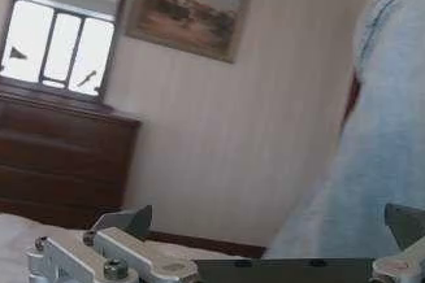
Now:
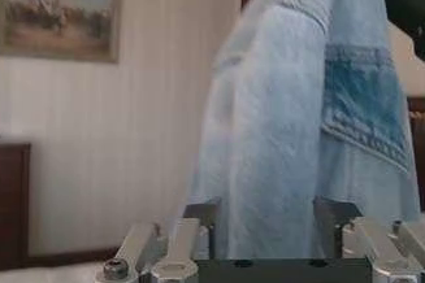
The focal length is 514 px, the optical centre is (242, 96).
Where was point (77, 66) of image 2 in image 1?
[195, 59]
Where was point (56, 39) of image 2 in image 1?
[182, 31]
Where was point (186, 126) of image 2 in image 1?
[286, 137]
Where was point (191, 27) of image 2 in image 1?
[310, 42]
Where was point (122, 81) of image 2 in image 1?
[234, 81]
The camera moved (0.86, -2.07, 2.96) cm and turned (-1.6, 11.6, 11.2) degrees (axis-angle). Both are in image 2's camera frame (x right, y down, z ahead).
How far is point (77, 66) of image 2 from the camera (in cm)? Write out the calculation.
In image 1: (195, 59)
Lens distortion: small
Corrected for the turn = (195, 59) rotated by (1.6, -11.6, -11.2) degrees = (79, 63)
Parallax in y = 63 − 66 = -3 px, too small to triangulate
Depth by eye ≈ 337.3 cm
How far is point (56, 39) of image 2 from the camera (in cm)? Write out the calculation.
In image 1: (182, 31)
Lens distortion: small
Corrected for the turn = (182, 31) rotated by (1.6, -11.6, -11.2) degrees = (59, 37)
Parallax in x = 59 − 56 = 3 px, too small to triangulate
Depth by eye ≈ 330.6 cm
